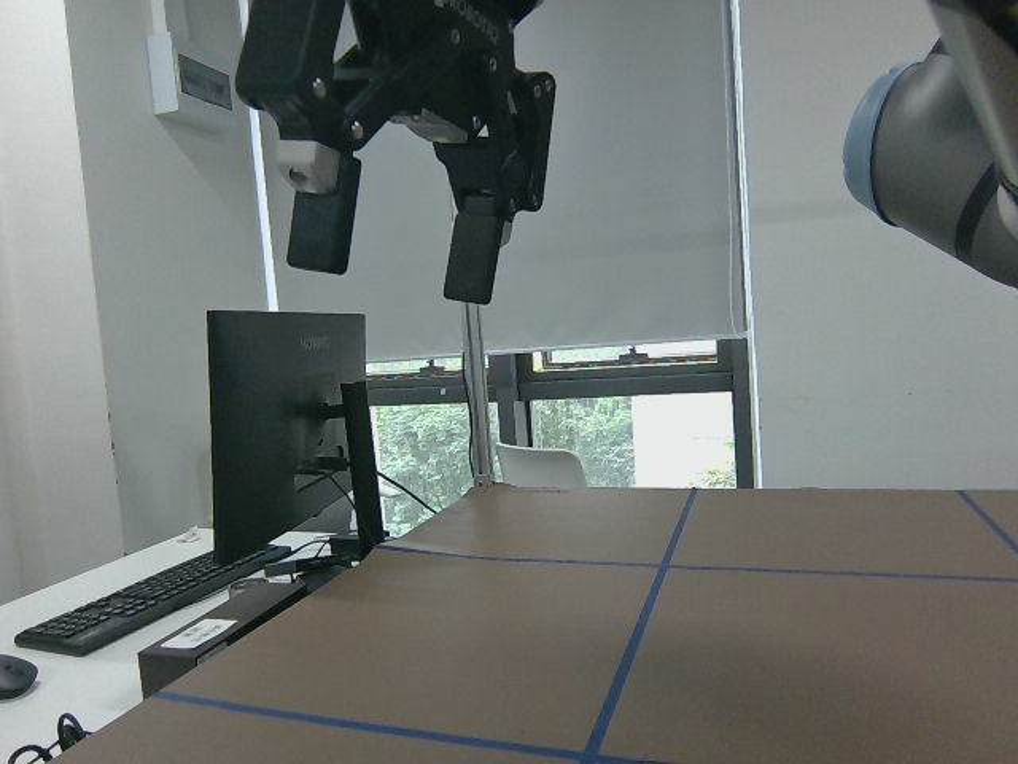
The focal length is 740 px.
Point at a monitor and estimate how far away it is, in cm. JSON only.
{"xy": [288, 389], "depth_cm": 107.4}
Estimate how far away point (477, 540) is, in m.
1.04
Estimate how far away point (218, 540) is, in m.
0.91
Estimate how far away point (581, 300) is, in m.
2.48
